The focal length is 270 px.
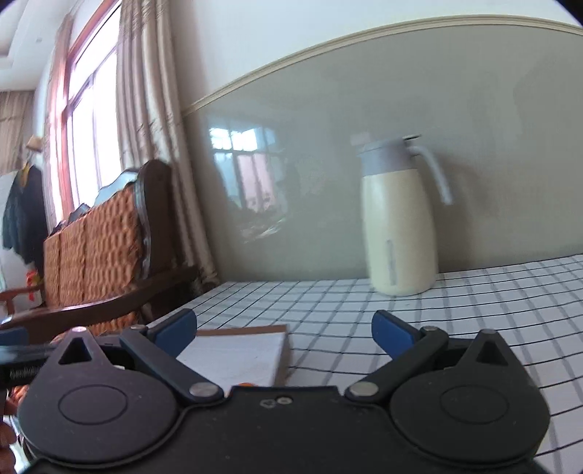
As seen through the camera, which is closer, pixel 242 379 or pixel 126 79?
pixel 242 379

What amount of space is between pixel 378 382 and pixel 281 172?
642 millimetres

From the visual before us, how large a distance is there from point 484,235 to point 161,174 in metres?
0.860

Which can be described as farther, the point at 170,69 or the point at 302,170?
the point at 170,69

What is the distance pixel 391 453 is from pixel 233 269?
787 millimetres

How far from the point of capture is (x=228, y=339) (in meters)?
0.354

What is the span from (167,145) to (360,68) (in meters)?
0.596

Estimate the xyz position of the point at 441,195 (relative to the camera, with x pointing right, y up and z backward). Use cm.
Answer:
(32.3, 11.0, -49.7)

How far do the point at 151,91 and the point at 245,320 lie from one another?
78.7 centimetres

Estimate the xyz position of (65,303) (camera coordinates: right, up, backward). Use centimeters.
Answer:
(-115.8, -29.2, -105.4)

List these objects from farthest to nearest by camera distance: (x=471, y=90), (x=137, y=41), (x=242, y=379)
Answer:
1. (x=137, y=41)
2. (x=471, y=90)
3. (x=242, y=379)

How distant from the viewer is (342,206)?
607 millimetres

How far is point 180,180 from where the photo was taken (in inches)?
29.90

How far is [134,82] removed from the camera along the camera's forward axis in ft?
2.407

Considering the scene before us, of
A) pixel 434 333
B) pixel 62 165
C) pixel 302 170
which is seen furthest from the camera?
pixel 62 165

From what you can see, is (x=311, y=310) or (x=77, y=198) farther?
(x=77, y=198)

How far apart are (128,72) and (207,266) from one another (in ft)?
2.632

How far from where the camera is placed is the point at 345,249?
2.050ft

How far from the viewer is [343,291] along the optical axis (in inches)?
21.11

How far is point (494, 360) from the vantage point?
0.064 meters

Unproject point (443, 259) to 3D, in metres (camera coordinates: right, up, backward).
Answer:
(0.340, -0.025, -0.520)

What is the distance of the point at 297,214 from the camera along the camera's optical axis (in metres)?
0.665

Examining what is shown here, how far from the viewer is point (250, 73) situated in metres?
0.633
